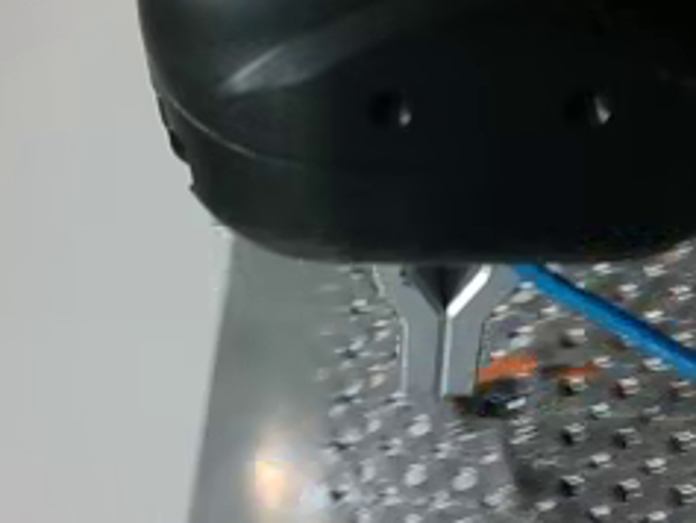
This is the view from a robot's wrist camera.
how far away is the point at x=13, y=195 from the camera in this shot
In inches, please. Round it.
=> ~18 in
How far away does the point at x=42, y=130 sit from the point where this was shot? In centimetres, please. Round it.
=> ~47 cm
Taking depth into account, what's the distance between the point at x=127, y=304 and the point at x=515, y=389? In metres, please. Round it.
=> ~0.18 m
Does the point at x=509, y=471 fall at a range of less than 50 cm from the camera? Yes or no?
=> yes
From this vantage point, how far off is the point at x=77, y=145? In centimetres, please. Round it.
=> ~46 cm
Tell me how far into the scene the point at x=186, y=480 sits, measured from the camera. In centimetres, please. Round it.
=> ~38 cm
